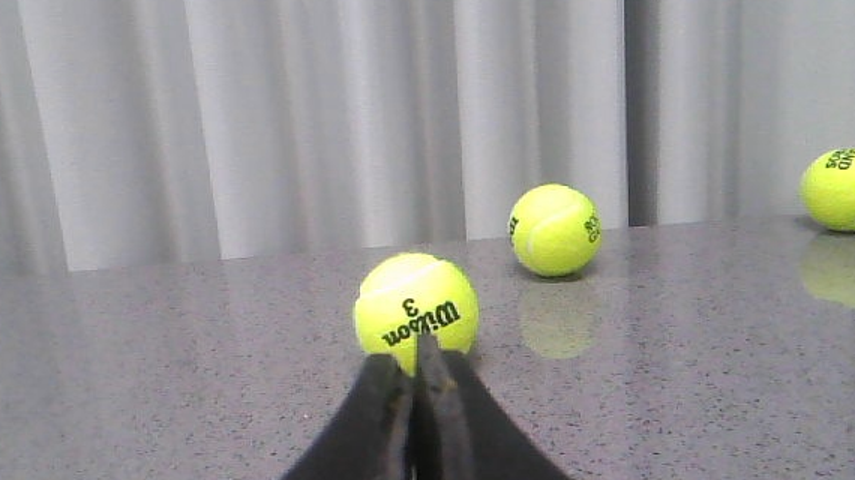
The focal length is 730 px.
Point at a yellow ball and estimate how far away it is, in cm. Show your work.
Position in the image: (414, 294)
Opposite edges: (357, 334), (471, 286)
Size in pixels = sqrt((471 - 357)^2 + (334 - 286)^2) = 124 px
Physical size: about 6.5 cm
Depth = focal length * physical size / size in pixels = 730 * 6.5 / 124 = 38.3 cm
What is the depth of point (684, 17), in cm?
61.3
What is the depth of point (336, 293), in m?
0.556
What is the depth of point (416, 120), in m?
0.662
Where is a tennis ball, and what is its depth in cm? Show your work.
Position in the image: (845, 186)
Opposite edges: (845, 150), (845, 230)
Size in pixels = 230 - 150 = 80 px
Physical size: about 6.1 cm
Depth = focal length * physical size / size in pixels = 730 * 6.1 / 80 = 55.7 cm
